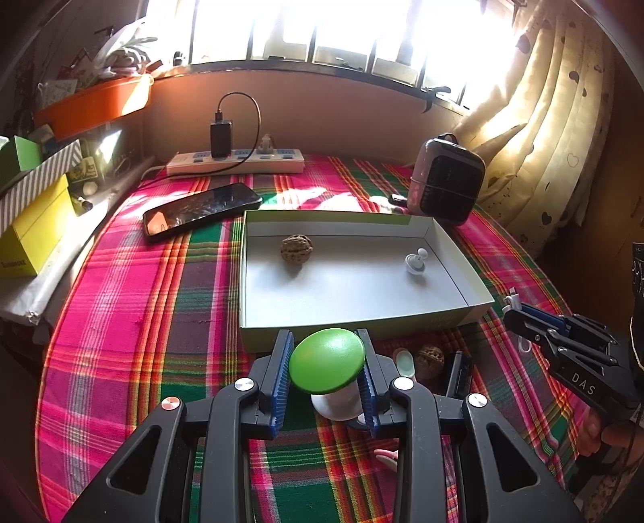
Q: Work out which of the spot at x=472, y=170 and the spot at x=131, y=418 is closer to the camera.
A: the spot at x=131, y=418
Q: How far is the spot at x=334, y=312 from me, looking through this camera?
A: 21.5cm
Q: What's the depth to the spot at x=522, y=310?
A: 16.3cm
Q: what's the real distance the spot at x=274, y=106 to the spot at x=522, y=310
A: 57.4cm
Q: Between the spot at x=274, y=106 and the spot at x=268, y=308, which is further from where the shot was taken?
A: the spot at x=274, y=106
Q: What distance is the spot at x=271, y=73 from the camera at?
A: 40.0cm
